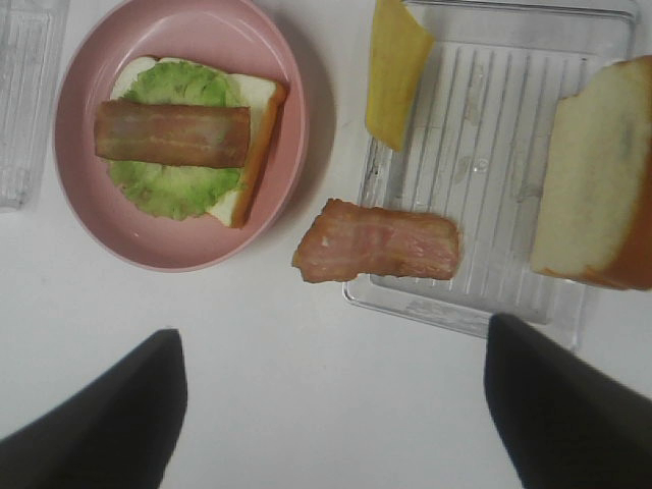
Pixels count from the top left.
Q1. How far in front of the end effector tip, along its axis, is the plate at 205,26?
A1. 31.2 centimetres

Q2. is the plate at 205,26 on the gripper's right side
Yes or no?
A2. No

